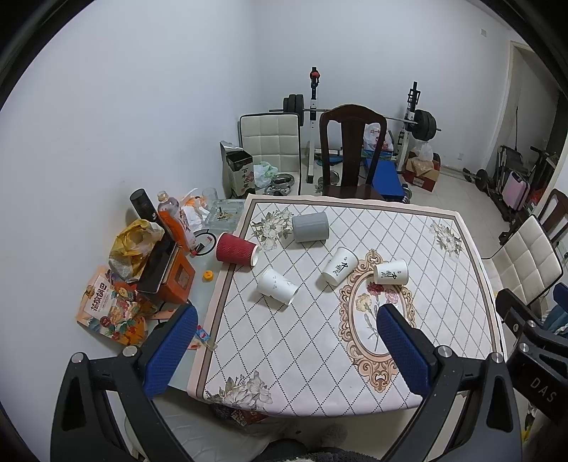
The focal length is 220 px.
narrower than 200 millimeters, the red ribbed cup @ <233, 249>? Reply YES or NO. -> YES
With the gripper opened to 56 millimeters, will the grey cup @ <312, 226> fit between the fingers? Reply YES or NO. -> NO
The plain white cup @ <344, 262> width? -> Approximately 61 millimeters
